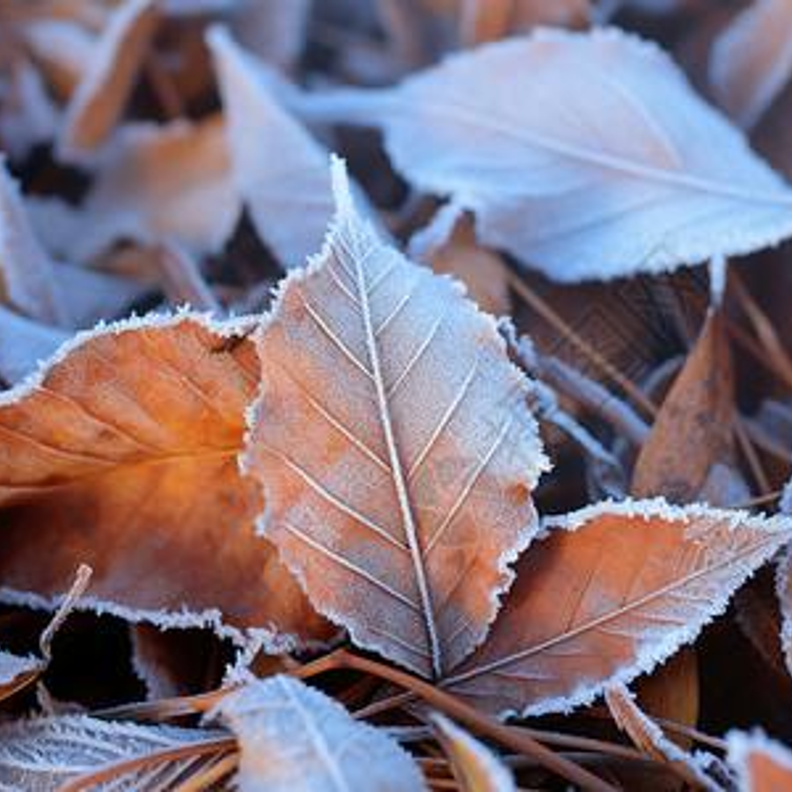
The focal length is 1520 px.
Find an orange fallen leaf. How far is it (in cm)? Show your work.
Pixel: (394, 447)
Endpoints: (336, 167), (436, 674)
Size in the image = √((436 - 336)² + (674 - 167)²) = 517 px
Actual size ≈ 6.7 cm
Distance = focal length · actual size / size in the image = 1520 · 6.7 / 517 = 19.7 cm
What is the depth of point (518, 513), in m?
0.197
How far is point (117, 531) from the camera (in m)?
0.213
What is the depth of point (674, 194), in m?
0.241
